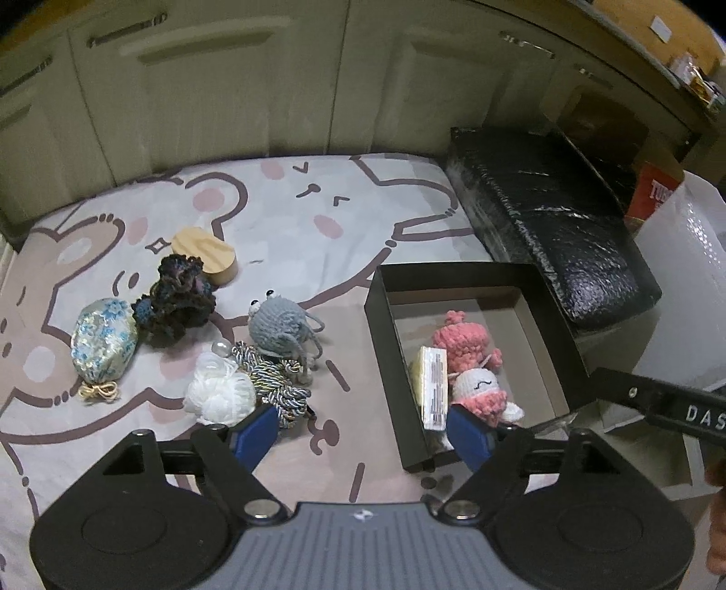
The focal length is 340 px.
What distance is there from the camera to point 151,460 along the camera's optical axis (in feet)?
0.239

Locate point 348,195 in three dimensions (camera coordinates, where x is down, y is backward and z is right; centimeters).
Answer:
(-18.7, -44.3, -1.9)

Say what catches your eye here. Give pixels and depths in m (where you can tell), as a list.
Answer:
- smooth oval wooden block (207, 257)
- fluffy white yarn ball (223, 395): 0.237 m
- glossy floral brocade pouch (105, 341): 0.263 m
- flat white card packet (434, 390): 0.268 m
- printed bed sheet (291, 218): 0.408 m
- grey crocheted crab (282, 327): 0.278 m

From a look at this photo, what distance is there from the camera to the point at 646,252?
0.427 m

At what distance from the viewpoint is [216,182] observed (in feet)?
1.362

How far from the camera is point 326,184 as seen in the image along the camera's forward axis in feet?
1.468

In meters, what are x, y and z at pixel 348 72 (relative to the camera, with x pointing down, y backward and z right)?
(-0.344, -0.355, -0.017)

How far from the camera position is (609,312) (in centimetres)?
33.6

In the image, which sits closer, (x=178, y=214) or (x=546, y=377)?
(x=546, y=377)

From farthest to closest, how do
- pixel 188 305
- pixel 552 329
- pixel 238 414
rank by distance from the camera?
pixel 552 329, pixel 188 305, pixel 238 414

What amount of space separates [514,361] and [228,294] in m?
0.327

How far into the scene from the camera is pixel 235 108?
14.33 inches

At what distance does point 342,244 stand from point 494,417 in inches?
10.19

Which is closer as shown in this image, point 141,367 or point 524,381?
point 141,367

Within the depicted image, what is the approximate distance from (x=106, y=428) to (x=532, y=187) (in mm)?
589

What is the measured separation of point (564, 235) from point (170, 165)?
0.568 meters

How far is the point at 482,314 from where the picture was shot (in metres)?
0.384

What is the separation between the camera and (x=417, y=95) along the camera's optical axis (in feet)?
1.334
